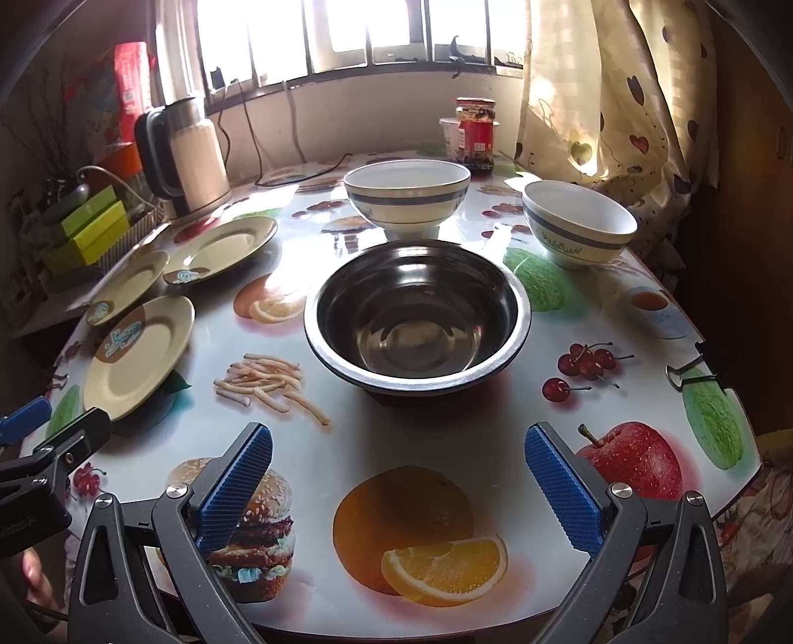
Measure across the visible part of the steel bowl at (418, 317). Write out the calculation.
True size ≈ 12.3 cm
Opposite edges: (304, 318), (529, 318)
Size in pixels = 529 - 304 = 225 px
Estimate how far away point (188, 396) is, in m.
0.177
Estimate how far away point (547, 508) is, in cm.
11.6
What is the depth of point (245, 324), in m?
0.223
